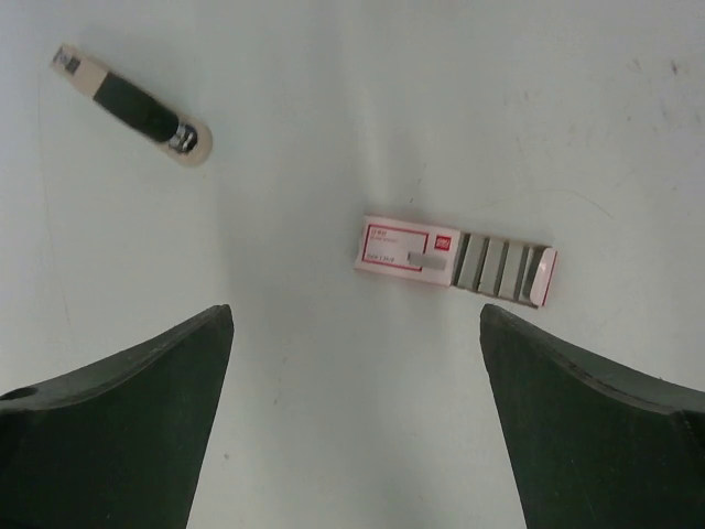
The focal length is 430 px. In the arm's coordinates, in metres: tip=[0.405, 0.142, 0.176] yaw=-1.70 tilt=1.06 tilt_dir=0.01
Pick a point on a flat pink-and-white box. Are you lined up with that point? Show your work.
Flat pink-and-white box: pixel (402, 247)
Where the gripper would land if lowered vertically: (412, 324)
Offset right in the image ~ -0.005 m
Offset up in the image ~ 0.053 m
Image right, in the arm's axes = (cos(yaw), sin(yaw)) = (cos(-1.70), sin(-1.70)) = (-0.129, -0.992)
Image up, in the arm's axes = (-sin(yaw), cos(yaw)) = (0.992, -0.129)
Move = offset right * image right + offset up * image up = -0.005 * (-0.129, -0.992) + 0.053 * (0.992, -0.129) = (0.053, -0.002) m
New position = tip + move = (0.405, 0.142) + (0.053, -0.002) = (0.458, 0.140) m
Length of the move = sqrt(0.053**2 + (-0.002)**2) = 0.053 m
Lined up (within 0.02 m)? 0.053 >= 0.02, so no
